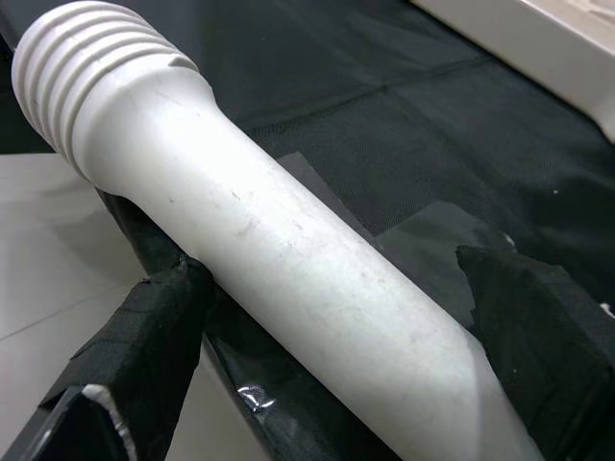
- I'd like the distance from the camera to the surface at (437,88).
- About 20.9 cm
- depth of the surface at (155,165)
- About 9.3 cm
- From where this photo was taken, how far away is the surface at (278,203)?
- About 9.1 cm
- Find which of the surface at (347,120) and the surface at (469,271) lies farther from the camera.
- The surface at (347,120)
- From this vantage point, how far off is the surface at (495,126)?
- About 20.1 cm
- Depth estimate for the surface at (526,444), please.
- About 7.6 cm
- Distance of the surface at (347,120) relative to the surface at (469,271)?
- About 10.3 cm
